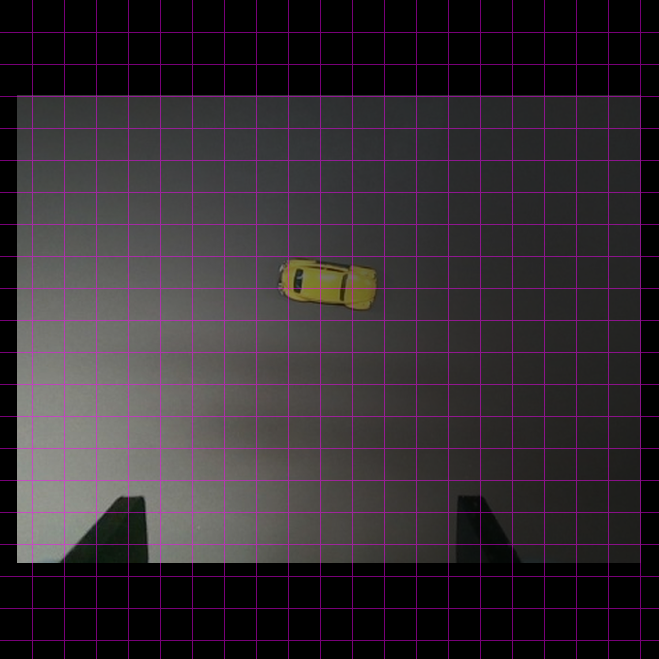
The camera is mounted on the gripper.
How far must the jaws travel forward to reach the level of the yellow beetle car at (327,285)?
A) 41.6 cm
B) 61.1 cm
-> A)
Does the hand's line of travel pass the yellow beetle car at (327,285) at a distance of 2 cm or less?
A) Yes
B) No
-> B)
